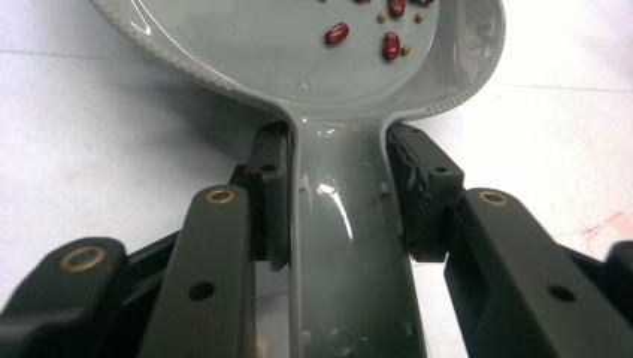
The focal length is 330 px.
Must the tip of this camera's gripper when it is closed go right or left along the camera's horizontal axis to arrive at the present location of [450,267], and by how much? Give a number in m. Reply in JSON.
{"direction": "right", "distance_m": 0.029}

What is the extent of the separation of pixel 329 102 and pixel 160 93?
0.064 meters

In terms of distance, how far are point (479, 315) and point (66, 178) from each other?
0.120 meters

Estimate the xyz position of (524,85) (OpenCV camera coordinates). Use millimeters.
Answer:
(130, -58, 201)

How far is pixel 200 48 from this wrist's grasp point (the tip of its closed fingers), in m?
0.063

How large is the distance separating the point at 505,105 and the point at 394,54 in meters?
0.089

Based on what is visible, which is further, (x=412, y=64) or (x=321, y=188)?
(x=412, y=64)

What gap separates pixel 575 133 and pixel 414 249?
0.184 m

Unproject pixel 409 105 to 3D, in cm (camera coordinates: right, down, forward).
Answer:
(3.3, -2.7, 11.6)

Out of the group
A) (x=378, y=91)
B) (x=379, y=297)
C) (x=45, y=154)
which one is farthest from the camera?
(x=378, y=91)

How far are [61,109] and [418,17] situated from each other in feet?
0.503

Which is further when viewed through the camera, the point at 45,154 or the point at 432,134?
the point at 432,134

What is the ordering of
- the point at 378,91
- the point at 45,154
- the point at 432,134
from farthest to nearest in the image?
the point at 432,134
the point at 378,91
the point at 45,154

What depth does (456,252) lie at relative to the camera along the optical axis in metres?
0.078

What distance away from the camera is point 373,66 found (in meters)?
0.139

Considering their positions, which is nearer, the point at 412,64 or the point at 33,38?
the point at 33,38

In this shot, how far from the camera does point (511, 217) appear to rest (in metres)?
0.070

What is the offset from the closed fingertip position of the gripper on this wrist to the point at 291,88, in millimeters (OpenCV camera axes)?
(-14, -30, 17)

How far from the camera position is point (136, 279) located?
0.065 metres

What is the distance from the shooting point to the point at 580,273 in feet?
0.183

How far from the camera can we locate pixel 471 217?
0.072 meters

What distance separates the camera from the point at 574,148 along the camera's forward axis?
0.636 ft

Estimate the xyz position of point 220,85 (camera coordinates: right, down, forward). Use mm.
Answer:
(-26, -26, 89)

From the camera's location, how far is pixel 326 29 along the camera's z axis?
0.464 feet

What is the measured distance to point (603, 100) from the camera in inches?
8.83

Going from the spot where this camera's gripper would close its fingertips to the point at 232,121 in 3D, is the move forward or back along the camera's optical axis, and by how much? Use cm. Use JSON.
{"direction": "forward", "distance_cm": 1.9}

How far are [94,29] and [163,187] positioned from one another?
2.72 inches
